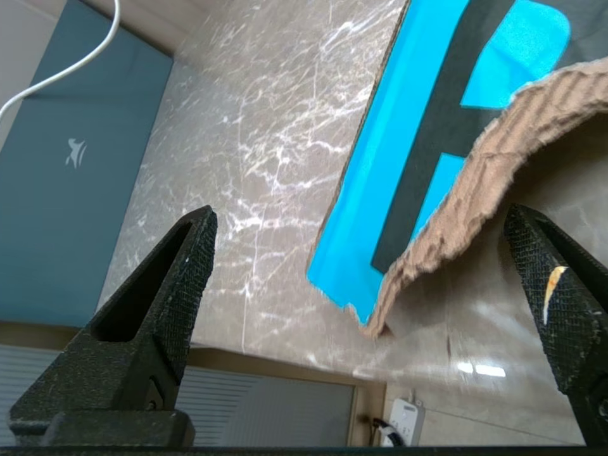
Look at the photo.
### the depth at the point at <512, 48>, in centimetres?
14.1 centimetres.

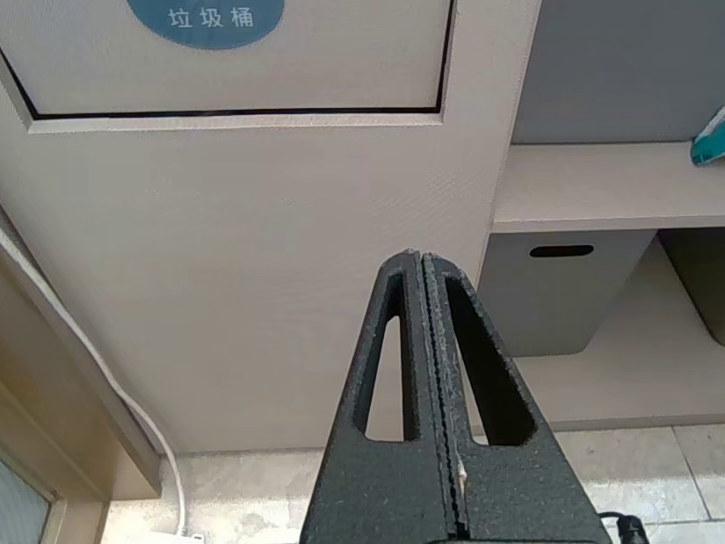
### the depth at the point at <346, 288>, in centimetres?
54.5 centimetres.

